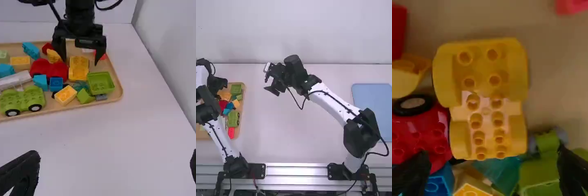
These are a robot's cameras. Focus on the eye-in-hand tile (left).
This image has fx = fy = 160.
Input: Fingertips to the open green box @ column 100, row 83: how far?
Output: About 0.360 m.
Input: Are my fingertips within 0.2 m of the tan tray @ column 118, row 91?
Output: Nope.
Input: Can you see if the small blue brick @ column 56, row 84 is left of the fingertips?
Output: Yep.
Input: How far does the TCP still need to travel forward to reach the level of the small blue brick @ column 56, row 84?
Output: About 0.321 m.
